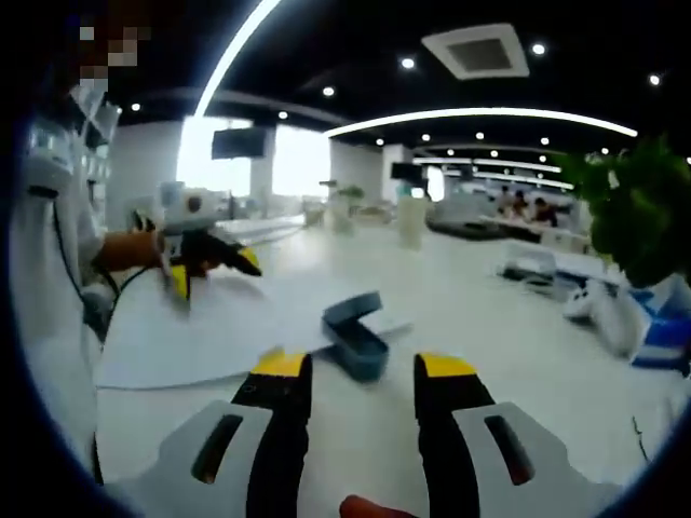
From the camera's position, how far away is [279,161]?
4517mm

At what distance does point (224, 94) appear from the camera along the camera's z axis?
282.7cm

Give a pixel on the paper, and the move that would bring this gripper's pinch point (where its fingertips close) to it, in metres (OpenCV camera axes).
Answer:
[205,329], offset (-0.155, 0.018, 0.044)

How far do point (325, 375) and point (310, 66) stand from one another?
386.8 centimetres

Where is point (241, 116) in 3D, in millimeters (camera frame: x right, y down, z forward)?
(-2422, -2807, 3696)

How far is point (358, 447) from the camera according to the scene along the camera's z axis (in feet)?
0.281

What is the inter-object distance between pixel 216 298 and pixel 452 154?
6429 millimetres

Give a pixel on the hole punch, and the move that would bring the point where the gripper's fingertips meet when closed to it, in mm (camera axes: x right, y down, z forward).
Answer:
(354, 335), offset (-14, 5, 31)

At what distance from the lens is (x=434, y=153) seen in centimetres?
561.3

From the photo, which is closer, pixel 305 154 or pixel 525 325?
pixel 525 325

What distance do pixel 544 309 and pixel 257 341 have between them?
34.2cm

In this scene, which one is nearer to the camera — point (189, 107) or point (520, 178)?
point (189, 107)

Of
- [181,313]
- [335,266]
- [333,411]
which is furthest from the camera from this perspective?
[335,266]

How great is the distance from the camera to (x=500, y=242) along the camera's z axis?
2.460ft

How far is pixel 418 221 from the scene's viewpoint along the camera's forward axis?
56.4 centimetres

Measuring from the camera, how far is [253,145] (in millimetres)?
1995

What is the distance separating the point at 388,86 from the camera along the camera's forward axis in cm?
315.3

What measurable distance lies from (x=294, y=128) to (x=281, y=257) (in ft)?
17.006

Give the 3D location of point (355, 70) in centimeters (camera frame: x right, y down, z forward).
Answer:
(-4.1, -278.1, 272.7)
